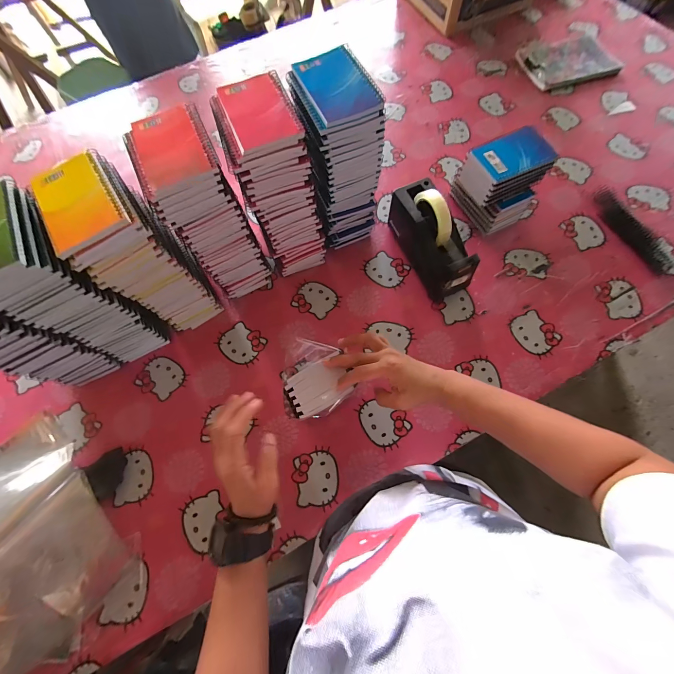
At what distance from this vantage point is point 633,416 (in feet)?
4.07

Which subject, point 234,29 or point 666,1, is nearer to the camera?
point 666,1

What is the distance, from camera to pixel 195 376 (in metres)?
0.53

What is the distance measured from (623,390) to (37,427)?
192.0 cm

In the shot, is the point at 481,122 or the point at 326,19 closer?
the point at 481,122

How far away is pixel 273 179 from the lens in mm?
396

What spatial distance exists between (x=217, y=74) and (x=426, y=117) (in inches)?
23.24

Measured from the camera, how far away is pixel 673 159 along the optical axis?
2.077ft

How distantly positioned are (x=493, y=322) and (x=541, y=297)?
0.11m

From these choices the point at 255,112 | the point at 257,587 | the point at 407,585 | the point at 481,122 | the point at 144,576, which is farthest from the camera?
the point at 481,122

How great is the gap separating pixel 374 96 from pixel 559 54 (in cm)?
77.8

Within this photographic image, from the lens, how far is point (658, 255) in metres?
0.55

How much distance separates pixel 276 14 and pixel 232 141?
7.088 feet

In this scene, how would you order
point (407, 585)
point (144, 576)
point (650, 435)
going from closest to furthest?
point (407, 585) → point (144, 576) → point (650, 435)

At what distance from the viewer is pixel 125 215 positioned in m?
0.34

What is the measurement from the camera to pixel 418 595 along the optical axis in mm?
196

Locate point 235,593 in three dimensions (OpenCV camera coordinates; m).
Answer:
(-0.102, 0.257, 0.290)

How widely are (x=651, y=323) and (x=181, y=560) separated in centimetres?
87.9

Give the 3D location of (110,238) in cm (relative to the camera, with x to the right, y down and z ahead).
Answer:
(-26.6, -11.6, 33.8)

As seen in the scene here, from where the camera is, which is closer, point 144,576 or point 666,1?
point 144,576

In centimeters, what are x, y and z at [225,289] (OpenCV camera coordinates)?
(-21.2, -9.0, 55.0)

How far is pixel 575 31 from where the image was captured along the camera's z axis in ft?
2.57

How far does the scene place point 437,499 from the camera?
30.1 centimetres
